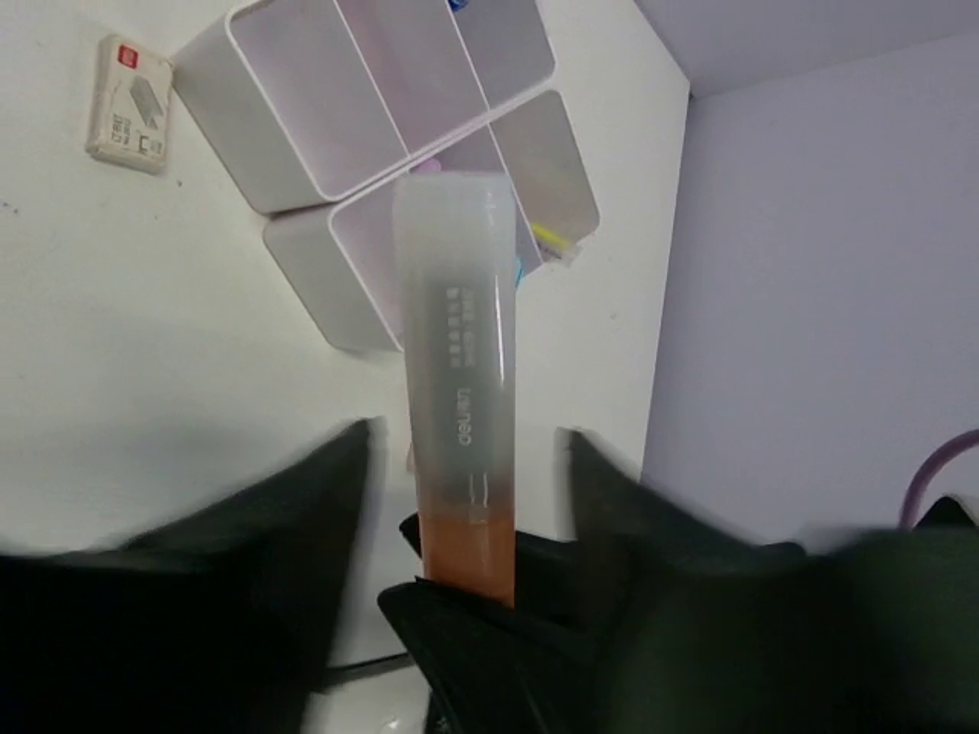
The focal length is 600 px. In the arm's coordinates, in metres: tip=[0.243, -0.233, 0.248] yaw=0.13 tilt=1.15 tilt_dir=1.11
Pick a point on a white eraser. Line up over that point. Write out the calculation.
White eraser: at (133, 77)
Spot straight below the gripper: (110, 397)
Error right in the picture: about 0.004 m
Error up in the picture: about 0.154 m
Picture right, in the arm's axes = (cos(yaw), sin(yaw)) = (cos(0.13), sin(0.13)) = (0.992, 0.130)
Picture up, in the arm's axes = (-sin(yaw), cos(yaw)) = (-0.130, 0.992)
Move = error right * picture right + error up * picture up = 0.004 * (0.992, 0.130) + 0.154 * (-0.130, 0.992) = (-0.016, 0.153) m
Goal = tip + move = (0.243, -0.233) + (-0.016, 0.153) = (0.227, -0.080) m
Distance to move = sqrt((-0.016)^2 + 0.153^2) = 0.154 m
Lined up to begin with (within 0.02 m)? 0.154 >= 0.02, so no
